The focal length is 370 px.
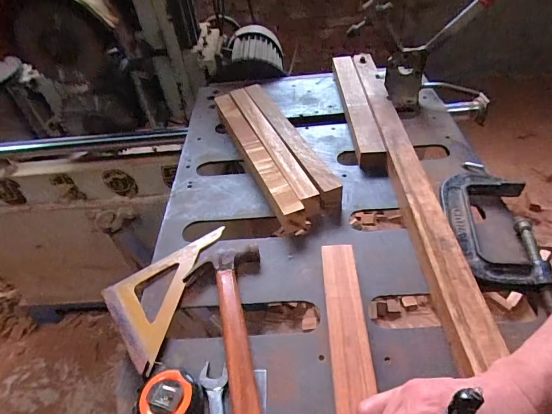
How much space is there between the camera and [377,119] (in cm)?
65.3

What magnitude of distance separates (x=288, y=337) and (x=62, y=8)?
0.783m

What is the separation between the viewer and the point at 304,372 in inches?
15.54

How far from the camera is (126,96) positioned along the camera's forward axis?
100.2cm

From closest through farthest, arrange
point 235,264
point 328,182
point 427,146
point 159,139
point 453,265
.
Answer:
point 453,265, point 235,264, point 328,182, point 427,146, point 159,139

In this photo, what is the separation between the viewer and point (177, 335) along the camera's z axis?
439 millimetres

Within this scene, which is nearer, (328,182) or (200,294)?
(200,294)

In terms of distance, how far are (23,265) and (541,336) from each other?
4.437 ft

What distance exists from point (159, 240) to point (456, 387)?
40.7cm

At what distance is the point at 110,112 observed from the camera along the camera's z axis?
945 mm

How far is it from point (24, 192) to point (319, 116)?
80.6cm

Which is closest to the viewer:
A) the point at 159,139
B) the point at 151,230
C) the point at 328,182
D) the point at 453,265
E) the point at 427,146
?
the point at 453,265

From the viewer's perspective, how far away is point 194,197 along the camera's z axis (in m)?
0.610

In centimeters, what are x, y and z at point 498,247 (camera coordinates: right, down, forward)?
(28.3, 5.2, 47.0)

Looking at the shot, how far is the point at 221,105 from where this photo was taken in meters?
0.729

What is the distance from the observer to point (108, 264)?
1.171m

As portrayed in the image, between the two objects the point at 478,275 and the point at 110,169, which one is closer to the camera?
the point at 478,275

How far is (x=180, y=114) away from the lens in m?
1.064

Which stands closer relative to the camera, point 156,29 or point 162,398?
point 162,398

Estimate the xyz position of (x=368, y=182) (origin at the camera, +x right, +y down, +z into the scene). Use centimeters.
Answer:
(15.0, -4.0, 59.6)

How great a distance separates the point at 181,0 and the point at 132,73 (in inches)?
9.16

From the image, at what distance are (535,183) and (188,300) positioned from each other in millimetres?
1596

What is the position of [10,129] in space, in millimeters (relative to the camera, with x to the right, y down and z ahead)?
(-782, -229, 1085)
